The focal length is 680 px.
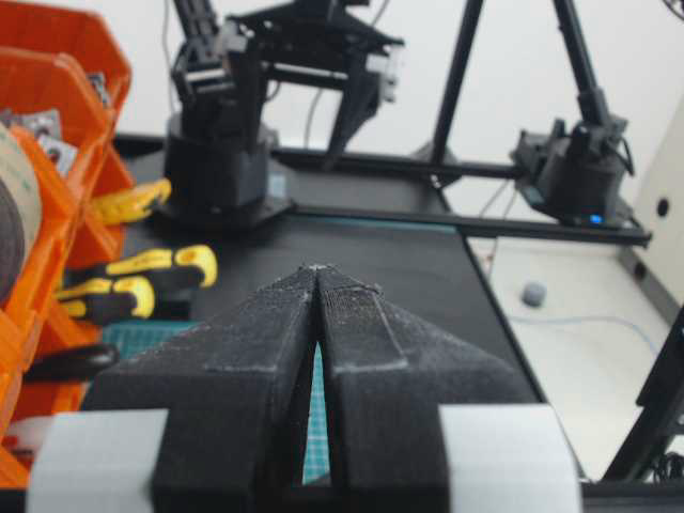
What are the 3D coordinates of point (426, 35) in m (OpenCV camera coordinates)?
(0.242, -0.537, 1.681)

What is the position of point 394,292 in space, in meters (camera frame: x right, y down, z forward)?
(0.067, 0.040, 0.687)

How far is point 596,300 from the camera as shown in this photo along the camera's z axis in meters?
1.936

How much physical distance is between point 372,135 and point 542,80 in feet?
1.539

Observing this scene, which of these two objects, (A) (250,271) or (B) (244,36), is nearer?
(B) (244,36)

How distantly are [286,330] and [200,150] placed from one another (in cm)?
64.9

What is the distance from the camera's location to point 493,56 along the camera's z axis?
1.739 m

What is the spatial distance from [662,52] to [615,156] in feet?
3.988

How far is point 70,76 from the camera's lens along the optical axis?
1.573 ft

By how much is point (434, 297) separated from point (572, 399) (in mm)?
1055

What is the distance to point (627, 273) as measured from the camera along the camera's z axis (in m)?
2.087

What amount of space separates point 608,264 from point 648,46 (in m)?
0.665

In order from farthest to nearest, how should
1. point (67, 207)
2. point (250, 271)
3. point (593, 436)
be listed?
point (593, 436) → point (250, 271) → point (67, 207)

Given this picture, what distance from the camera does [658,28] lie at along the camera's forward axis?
5.773 feet

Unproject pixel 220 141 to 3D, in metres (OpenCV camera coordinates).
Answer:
(-0.112, -0.115, 0.704)

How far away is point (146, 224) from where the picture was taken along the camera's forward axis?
2.378ft

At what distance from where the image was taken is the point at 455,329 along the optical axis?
653mm

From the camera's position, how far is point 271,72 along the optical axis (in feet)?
1.575

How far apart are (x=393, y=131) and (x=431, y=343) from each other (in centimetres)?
179.3

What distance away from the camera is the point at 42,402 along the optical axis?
38.9 cm

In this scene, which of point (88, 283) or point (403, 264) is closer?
point (88, 283)

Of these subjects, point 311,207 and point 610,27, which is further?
point 610,27

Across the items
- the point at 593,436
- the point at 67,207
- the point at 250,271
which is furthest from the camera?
the point at 593,436
